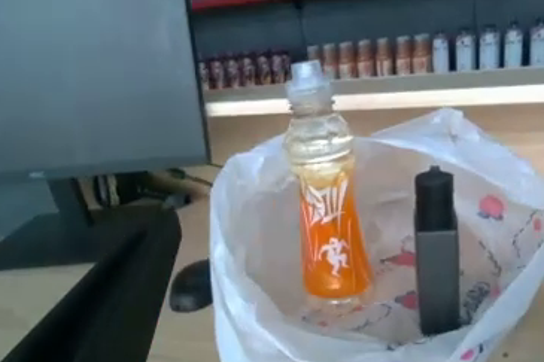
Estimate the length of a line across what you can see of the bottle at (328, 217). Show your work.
Physical size ≈ 23.4 cm
Opposite edges: (306, 61), (341, 306)
Size in the image = √((341 − 306)² + (306 − 61)²) = 247 px
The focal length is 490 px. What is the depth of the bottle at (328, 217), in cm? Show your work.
Distance = focal length × physical size ÷ size in the image = 490 × 23.4 ÷ 247 = 46.4 cm
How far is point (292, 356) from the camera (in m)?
0.39
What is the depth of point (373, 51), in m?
2.03
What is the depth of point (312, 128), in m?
0.43
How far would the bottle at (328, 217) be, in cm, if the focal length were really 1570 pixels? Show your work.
Distance = focal length × physical size ÷ size in the image = 1570 × 23.4 ÷ 247 = 148.7 cm
